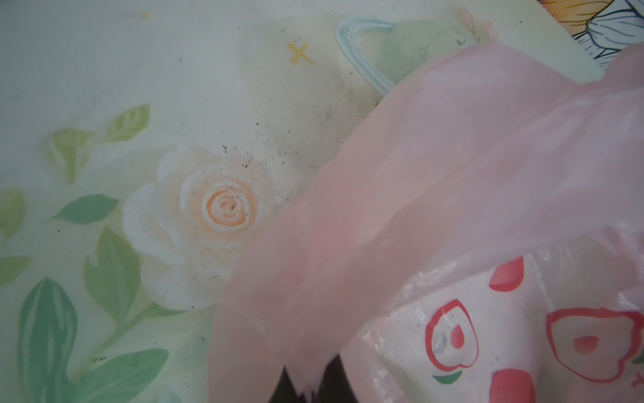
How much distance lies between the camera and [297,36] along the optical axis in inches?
7.68

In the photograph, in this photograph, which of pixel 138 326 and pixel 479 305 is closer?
pixel 138 326

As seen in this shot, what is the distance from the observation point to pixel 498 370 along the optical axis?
0.594 ft

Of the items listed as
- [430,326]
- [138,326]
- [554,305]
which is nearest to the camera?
[138,326]

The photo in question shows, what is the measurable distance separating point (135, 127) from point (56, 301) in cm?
9.9

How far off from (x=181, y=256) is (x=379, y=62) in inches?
8.80

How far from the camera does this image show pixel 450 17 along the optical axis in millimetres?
261

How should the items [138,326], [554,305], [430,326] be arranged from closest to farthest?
[138,326], [430,326], [554,305]

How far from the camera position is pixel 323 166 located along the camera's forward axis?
0.177 m

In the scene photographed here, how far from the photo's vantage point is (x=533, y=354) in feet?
0.627

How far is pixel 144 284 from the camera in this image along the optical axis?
5.16 inches

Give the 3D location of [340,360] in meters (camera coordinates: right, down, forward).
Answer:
(0.008, 0.046, 0.066)

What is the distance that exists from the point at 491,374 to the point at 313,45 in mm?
292

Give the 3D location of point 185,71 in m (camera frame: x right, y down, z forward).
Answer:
(-0.092, -0.082, 0.162)

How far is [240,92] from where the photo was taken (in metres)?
0.170

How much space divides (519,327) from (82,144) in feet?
1.143

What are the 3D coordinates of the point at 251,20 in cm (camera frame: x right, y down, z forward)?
(-5.1, -13.3, 18.6)

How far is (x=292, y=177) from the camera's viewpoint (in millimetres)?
168

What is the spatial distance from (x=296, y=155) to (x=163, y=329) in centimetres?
13.1

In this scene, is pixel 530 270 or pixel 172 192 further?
pixel 530 270

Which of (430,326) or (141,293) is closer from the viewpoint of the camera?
(141,293)

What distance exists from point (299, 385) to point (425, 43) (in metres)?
0.293

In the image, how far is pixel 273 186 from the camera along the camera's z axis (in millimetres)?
163
